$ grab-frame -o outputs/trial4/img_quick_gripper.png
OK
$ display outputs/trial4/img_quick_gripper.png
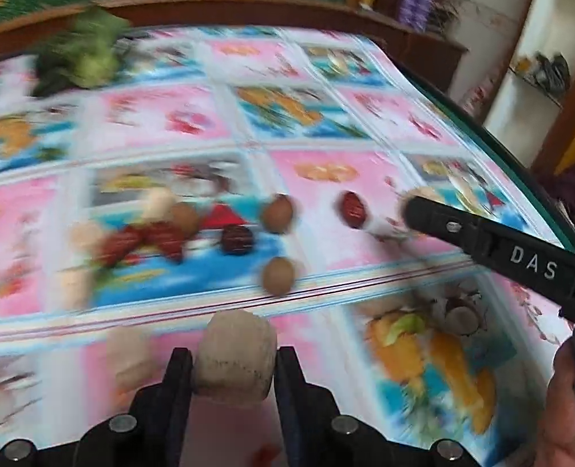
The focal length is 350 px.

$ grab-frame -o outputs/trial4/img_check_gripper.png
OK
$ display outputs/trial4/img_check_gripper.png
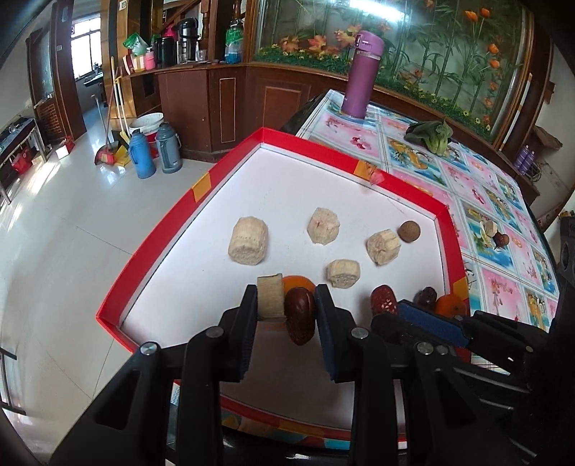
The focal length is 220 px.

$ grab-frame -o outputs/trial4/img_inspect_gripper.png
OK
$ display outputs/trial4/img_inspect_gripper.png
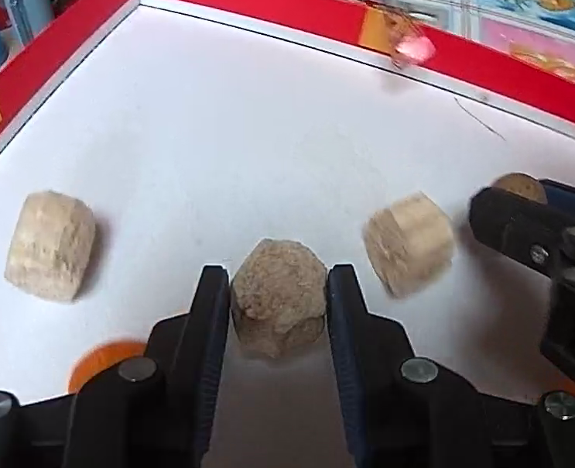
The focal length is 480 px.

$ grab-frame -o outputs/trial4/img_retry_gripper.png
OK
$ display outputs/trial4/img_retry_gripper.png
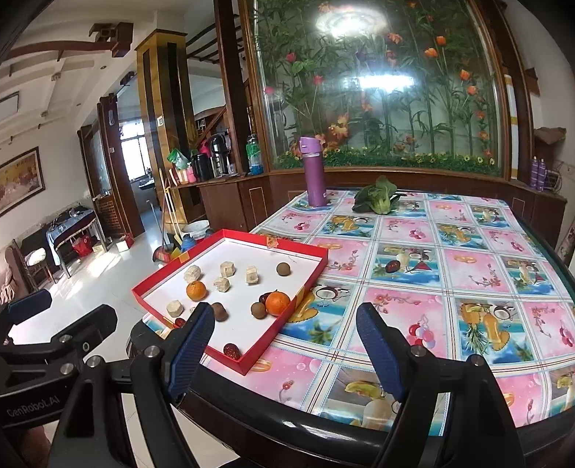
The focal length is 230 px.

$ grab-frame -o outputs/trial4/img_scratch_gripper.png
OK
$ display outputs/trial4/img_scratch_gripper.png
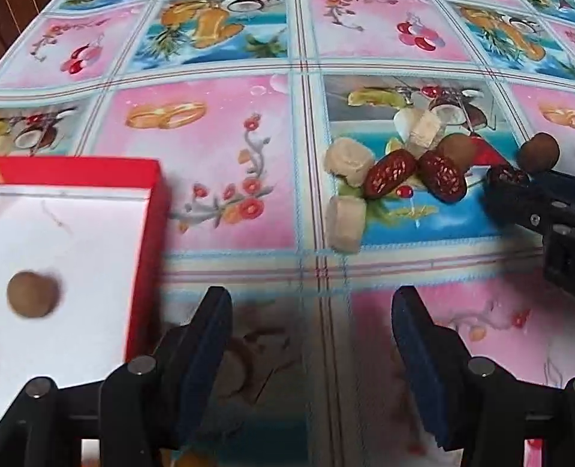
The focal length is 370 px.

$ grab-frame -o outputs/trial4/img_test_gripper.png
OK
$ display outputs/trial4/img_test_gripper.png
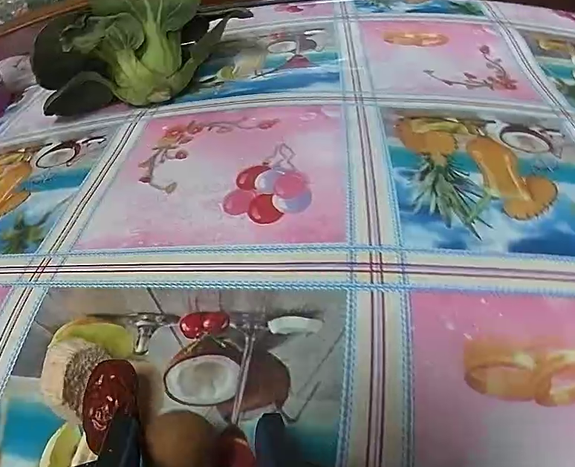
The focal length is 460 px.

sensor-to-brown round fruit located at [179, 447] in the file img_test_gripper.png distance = 10.7 centimeters
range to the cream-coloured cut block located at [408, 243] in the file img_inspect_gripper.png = 13.6 centimeters
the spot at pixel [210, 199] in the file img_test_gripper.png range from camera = 20.9 centimeters
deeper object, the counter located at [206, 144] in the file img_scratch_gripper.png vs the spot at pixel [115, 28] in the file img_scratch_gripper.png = the spot at pixel [115, 28] in the file img_scratch_gripper.png
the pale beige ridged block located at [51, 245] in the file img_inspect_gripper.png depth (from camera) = 12.4 centimeters
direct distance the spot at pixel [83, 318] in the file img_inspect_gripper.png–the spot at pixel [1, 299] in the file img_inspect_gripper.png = 3.2 centimeters
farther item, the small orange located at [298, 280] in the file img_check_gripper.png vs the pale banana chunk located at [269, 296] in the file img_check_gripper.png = the small orange
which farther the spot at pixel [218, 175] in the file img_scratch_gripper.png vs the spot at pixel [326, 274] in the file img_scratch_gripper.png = the spot at pixel [218, 175] in the file img_scratch_gripper.png
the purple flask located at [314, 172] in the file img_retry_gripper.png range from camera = 67.0 centimeters
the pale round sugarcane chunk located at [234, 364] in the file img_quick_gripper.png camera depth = 10.0 centimeters
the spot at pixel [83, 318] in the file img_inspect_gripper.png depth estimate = 13.8 centimeters
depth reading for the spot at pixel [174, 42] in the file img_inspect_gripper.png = 21.1 centimeters
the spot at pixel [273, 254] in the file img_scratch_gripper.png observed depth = 16.5 centimeters
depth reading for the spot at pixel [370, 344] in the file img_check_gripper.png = 6.9 centimeters
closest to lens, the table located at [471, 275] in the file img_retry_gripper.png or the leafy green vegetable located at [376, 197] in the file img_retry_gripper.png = the table
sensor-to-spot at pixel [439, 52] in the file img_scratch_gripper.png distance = 24.3 centimeters
